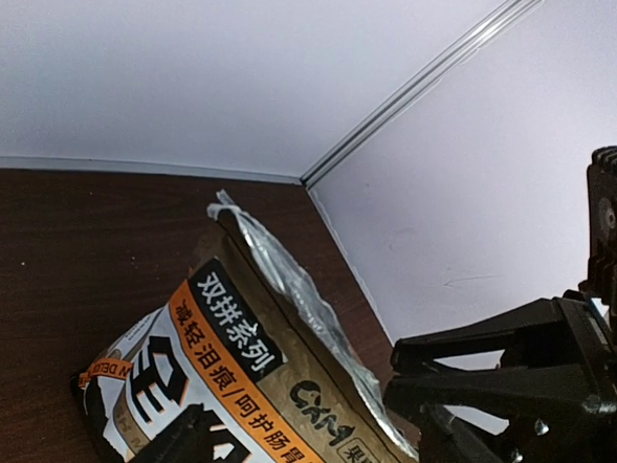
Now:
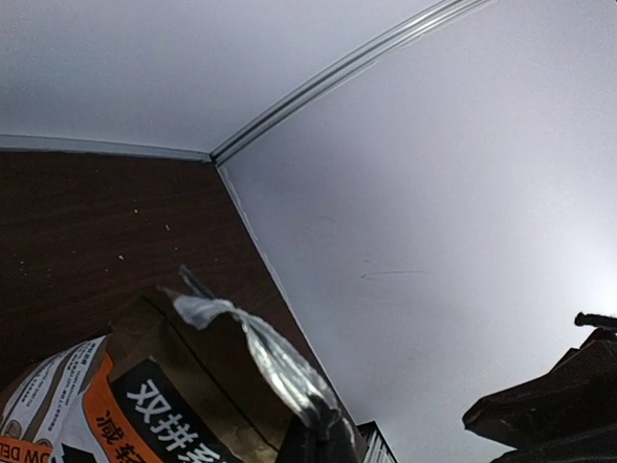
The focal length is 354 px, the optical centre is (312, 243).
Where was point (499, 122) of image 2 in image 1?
[560, 122]
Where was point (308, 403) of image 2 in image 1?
moved
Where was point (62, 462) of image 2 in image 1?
[146, 350]
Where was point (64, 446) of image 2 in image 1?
[150, 337]
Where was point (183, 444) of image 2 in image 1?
[231, 320]
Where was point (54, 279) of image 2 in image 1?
[160, 273]
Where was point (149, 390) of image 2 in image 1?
[212, 279]
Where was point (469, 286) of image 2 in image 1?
[547, 288]
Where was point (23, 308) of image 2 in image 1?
[132, 293]
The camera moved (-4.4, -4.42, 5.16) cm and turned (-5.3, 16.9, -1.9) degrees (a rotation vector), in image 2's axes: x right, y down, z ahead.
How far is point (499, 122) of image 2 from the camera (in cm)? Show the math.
Match in image 1: (560, 122)
Lens distortion: too large to triangulate
Depth ≈ 58.9 cm
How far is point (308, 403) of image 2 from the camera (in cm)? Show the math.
Match in image 1: it moved, so can't triangulate
Depth ≈ 8.4 cm
